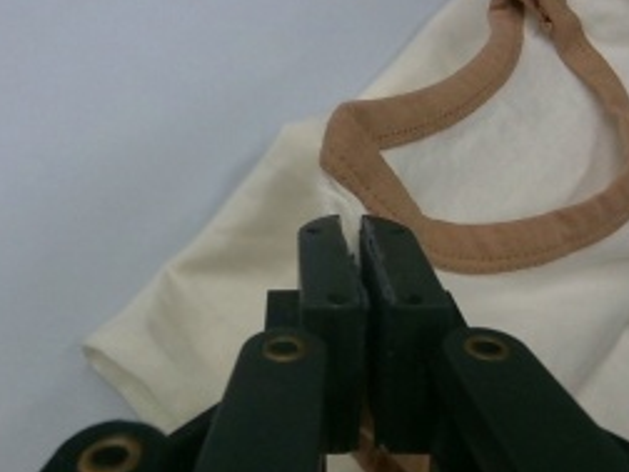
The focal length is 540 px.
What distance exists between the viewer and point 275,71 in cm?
21.8

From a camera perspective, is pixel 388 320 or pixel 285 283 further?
pixel 285 283

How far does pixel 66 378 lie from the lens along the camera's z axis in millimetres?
157

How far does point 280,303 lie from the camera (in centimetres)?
9.1

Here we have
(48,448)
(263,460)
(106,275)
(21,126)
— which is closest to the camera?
(263,460)

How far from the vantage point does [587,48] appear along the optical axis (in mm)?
221

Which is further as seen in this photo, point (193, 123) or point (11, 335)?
point (193, 123)

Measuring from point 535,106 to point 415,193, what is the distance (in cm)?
6.8

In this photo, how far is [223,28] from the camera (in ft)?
0.747

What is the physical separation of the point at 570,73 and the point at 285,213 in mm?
133

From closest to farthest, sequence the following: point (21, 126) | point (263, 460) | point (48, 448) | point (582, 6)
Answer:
point (263, 460), point (48, 448), point (21, 126), point (582, 6)

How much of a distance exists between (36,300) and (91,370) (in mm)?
30

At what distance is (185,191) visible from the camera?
0.189 m

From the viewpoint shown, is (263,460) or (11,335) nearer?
(263,460)

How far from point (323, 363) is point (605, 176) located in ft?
0.554

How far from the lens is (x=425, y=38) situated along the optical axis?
22.9 cm

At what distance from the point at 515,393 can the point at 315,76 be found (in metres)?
0.177

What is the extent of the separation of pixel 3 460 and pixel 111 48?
6.15 inches

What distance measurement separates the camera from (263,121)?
0.205 metres

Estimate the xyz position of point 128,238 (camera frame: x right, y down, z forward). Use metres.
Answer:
(-0.062, 0.001, 0.179)

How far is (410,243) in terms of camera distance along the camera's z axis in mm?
95

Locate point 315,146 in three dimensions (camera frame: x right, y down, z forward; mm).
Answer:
(0, -31, 187)

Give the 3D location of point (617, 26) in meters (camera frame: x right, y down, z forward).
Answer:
(0.127, -0.088, 0.226)
